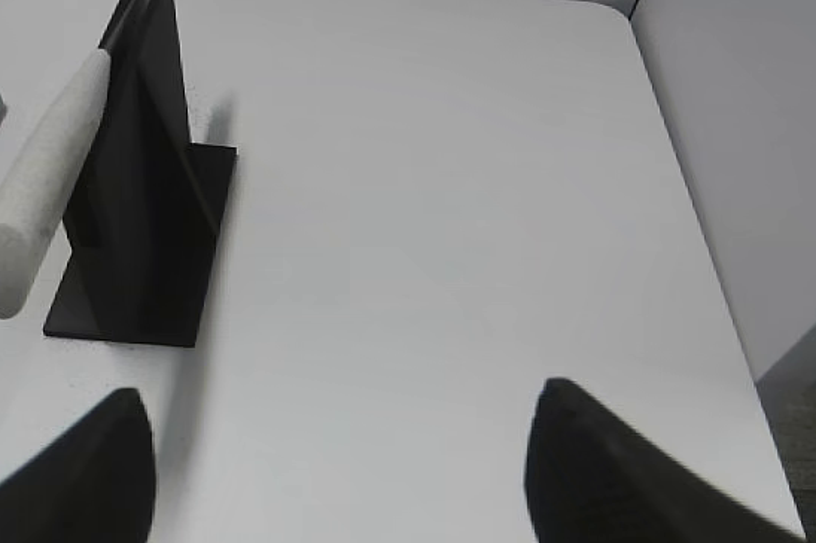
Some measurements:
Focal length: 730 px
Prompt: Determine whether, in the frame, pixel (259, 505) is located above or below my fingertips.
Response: Below.

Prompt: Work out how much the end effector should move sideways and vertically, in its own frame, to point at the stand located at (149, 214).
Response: 3.9 inches left, 2.0 inches down.

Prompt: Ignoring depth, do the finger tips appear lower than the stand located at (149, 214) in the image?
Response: Yep.

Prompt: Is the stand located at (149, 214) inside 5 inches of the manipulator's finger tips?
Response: Nope.

